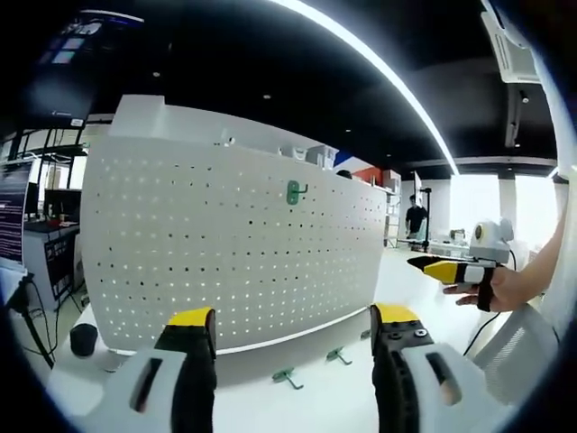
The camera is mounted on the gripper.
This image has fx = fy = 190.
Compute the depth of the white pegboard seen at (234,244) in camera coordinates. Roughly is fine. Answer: Approx. 30 cm
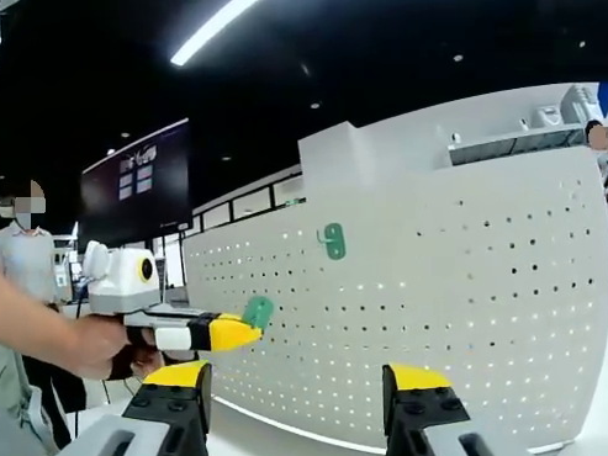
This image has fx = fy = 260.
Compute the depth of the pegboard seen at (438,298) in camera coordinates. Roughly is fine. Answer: Approx. 25 cm
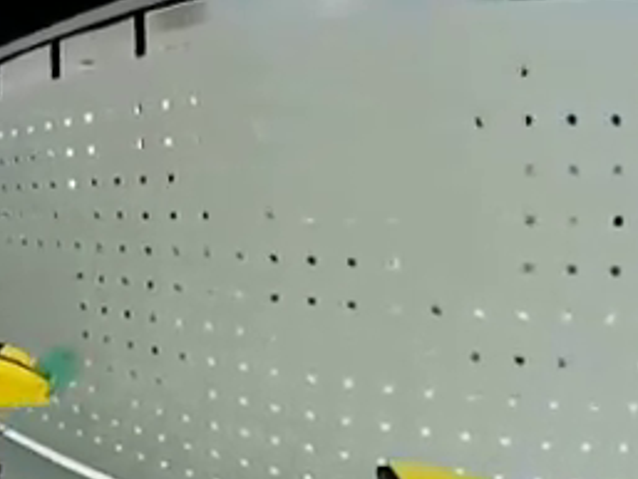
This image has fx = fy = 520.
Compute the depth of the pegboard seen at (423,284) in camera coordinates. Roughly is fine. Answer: Approx. 30 cm
